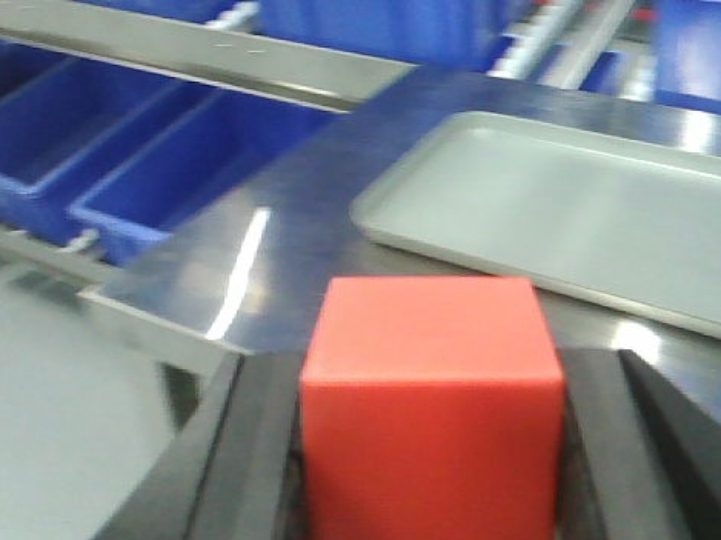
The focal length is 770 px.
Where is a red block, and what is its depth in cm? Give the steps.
Position in the image: (434, 383)
Edges: (303, 433), (560, 433)
Apparent span = 560 − 303 = 257 px
True span ≈ 3.3 cm
Distance = focal length × true span ÷ apparent span = 770 × 3.3 ÷ 257 = 9.9 cm
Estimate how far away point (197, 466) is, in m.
0.09
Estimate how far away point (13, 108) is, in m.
1.72
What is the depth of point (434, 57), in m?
0.97
